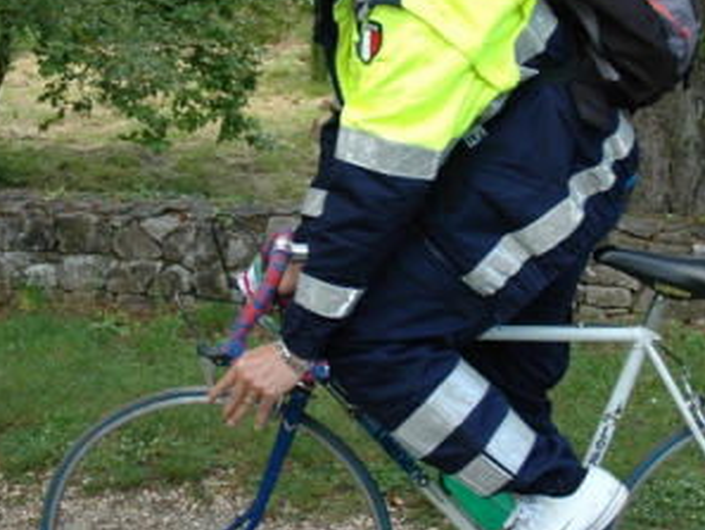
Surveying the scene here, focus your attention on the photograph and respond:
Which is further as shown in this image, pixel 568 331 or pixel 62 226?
pixel 62 226

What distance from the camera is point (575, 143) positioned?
2859mm

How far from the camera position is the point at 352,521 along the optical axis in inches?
151

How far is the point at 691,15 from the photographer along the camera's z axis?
290 cm

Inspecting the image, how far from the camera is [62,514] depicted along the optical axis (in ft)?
14.2

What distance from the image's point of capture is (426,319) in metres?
2.90

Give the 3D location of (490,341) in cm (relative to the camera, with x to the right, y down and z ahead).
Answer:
(36, 20, 321)

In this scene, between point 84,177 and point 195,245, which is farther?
point 84,177

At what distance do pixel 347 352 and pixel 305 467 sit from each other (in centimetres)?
82

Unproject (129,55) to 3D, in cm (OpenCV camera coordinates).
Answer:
(-186, -174, 981)

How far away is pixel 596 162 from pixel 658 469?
928 millimetres

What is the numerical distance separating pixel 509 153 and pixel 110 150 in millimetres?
13802

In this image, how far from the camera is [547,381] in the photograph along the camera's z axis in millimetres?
3306

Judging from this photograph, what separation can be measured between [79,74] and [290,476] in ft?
25.5

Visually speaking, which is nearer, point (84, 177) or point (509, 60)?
point (509, 60)

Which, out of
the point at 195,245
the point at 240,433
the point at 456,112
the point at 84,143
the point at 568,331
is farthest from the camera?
the point at 84,143

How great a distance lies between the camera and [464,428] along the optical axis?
9.72ft

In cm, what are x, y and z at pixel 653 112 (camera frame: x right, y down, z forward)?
(195, -99, 786)

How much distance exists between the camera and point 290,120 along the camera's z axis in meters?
18.6

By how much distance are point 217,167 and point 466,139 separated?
1272 cm

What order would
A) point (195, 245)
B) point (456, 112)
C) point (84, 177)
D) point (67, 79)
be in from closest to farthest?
point (456, 112) → point (195, 245) → point (67, 79) → point (84, 177)

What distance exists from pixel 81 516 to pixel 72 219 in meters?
2.91

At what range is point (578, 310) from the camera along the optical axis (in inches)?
264
